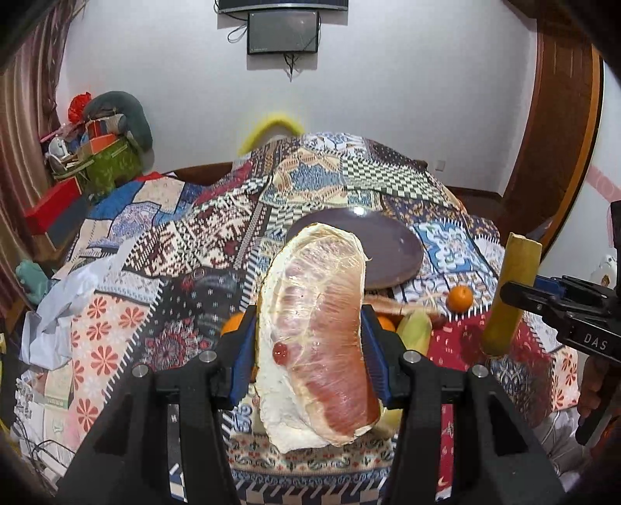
Prompt: the depth at the wrapped pomelo wedge at (316, 341)?
Response: About 9.7 centimeters

Prompt: What's the distance between the wrapped pomelo wedge at (316, 341) and the purple plate at (387, 241)?
Response: About 28.0 centimeters

Prompt: ok so the surface at (210, 327) and the purple plate at (387, 241), which one is further away from the camera in this shot
Response: The purple plate at (387, 241)

Prompt: If I'm looking through this camera, how far away is the patchwork cloth at (116, 311)?
Response: About 24.0 centimeters

Prompt: What depth does the camera see the surface at (380, 62) at?
Response: About 109.4 centimeters

